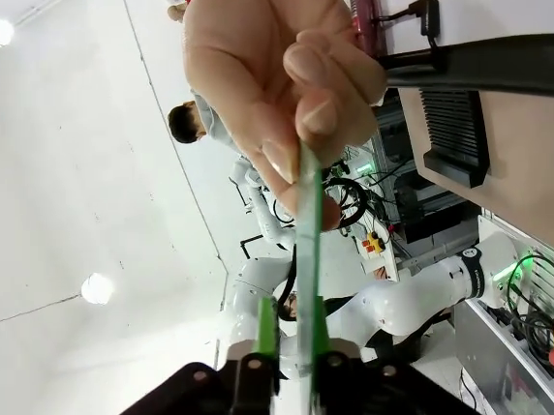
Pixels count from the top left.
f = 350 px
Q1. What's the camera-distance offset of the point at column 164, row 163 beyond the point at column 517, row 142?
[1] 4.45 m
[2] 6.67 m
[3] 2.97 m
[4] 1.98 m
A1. 1

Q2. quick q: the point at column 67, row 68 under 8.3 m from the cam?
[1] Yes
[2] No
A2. 1

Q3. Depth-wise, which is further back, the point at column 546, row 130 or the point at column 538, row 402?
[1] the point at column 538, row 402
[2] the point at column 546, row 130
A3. 1

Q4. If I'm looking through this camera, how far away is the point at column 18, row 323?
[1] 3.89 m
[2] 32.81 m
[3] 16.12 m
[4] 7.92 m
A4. 1

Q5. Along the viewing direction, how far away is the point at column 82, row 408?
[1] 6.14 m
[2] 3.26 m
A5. 2

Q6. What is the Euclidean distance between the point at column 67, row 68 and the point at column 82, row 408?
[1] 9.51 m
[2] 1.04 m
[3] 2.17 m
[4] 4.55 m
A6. 4

